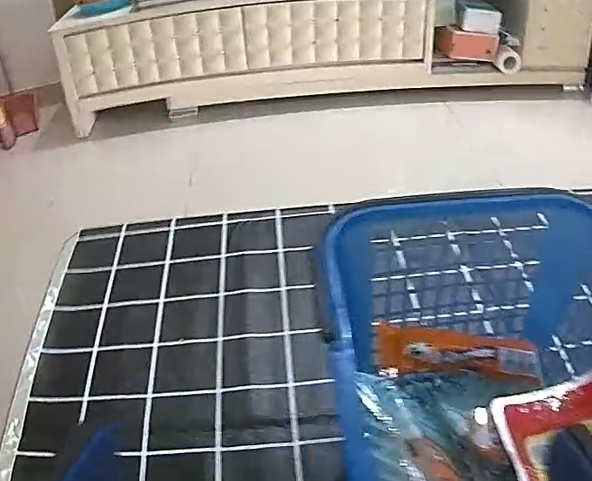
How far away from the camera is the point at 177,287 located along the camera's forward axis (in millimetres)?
443

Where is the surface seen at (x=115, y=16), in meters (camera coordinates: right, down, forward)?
(-0.531, -0.653, 1.400)

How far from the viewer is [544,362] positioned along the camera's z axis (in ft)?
1.13

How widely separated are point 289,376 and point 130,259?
20.0cm

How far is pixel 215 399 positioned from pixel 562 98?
1.73 meters

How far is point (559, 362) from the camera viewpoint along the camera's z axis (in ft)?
1.10

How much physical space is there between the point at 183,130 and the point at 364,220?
1383 mm

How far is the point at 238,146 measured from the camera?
148.8 cm

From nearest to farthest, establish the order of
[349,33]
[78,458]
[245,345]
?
1. [78,458]
2. [245,345]
3. [349,33]

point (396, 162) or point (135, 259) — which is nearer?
point (135, 259)

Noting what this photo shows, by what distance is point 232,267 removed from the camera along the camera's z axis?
0.46 m

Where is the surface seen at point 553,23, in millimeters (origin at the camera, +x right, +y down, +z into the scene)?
(830, -725, 1507)

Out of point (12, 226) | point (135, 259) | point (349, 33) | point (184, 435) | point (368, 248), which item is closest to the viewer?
point (368, 248)

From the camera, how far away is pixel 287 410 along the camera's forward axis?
1.134 ft

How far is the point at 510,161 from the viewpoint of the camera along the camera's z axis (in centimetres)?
135.8

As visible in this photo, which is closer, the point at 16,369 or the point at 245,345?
the point at 245,345

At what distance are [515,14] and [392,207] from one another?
1573 millimetres

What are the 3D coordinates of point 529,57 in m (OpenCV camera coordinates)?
(0.767, -0.619, 1.588)

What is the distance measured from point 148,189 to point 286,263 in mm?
997

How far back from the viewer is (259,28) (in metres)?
1.47

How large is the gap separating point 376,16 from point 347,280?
1.38 meters

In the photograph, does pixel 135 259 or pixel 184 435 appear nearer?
pixel 184 435

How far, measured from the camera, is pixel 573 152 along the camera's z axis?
138.3 centimetres
